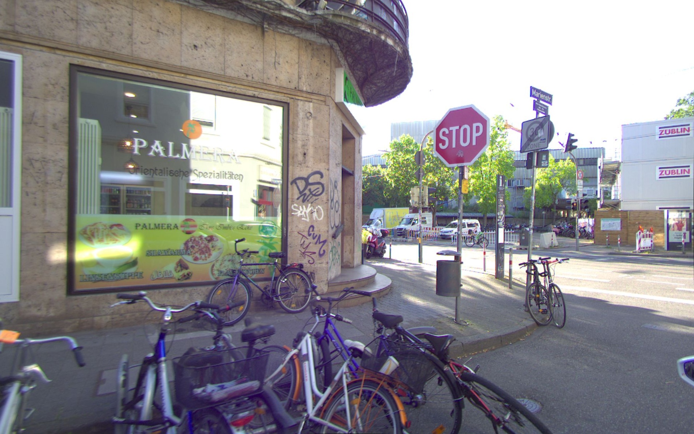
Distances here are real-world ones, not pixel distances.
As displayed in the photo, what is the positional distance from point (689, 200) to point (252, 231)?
3206cm

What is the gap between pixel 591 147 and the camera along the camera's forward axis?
6895 cm

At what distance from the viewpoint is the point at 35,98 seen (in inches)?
166

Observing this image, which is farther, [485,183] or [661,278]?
[485,183]

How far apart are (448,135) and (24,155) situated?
5.58 meters

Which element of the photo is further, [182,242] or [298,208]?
[298,208]

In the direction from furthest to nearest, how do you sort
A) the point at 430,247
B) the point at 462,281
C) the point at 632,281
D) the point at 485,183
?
the point at 485,183 → the point at 430,247 → the point at 632,281 → the point at 462,281

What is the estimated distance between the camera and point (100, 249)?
461 centimetres

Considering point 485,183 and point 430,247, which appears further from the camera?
point 485,183

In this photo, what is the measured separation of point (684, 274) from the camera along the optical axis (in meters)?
10.8

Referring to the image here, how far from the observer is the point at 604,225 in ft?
88.0

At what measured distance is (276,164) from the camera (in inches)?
241

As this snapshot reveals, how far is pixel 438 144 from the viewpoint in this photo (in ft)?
18.7

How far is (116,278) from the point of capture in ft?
15.5

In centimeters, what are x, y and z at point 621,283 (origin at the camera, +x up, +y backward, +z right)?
(-161, -936, 716)

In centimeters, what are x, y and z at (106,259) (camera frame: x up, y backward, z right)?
(-50, -464, -317)

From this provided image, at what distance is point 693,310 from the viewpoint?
21.3ft

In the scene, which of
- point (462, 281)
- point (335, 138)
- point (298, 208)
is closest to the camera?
point (298, 208)

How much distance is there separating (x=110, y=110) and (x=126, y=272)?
9.83 feet

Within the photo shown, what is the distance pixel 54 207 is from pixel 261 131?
12.9 ft

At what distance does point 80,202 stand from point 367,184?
42.7 meters

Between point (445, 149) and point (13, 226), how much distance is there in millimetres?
5743

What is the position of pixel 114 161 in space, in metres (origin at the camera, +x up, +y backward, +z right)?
(1.36, -8.57, -5.66)
